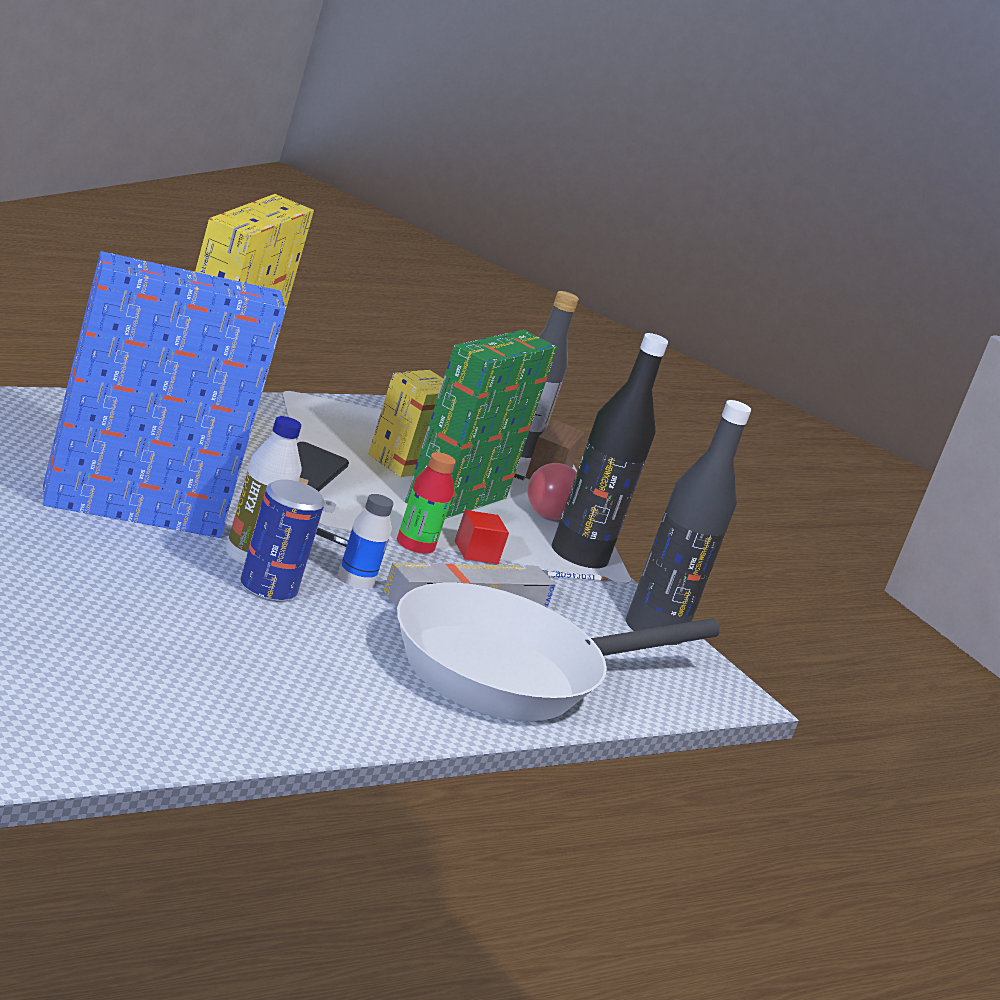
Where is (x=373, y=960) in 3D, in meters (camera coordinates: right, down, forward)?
(-0.189, 0.688, 3.323)

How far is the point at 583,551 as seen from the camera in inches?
109.21

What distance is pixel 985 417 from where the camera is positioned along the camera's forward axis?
16.444 ft

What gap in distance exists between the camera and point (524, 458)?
3.051m

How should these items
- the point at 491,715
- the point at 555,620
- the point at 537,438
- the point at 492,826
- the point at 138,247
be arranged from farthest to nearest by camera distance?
the point at 138,247, the point at 492,826, the point at 537,438, the point at 555,620, the point at 491,715

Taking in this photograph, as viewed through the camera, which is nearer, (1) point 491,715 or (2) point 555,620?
(1) point 491,715

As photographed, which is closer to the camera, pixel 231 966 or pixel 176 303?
pixel 176 303

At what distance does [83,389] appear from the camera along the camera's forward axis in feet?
7.989

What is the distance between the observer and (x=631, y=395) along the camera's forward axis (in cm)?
271.3

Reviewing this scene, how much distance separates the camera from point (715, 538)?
260.5cm

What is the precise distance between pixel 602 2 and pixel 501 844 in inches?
129.38

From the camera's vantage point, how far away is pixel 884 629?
505.1 centimetres

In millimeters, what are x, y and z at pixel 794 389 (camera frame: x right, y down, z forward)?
(834, -313, 6296)

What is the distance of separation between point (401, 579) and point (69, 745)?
1.820 ft

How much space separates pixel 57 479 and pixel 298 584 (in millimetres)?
295

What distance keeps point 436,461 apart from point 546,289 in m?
4.008

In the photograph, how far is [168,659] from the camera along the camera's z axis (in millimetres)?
2264

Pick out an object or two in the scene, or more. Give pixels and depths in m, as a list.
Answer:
- can [282,540]: 2.413 m
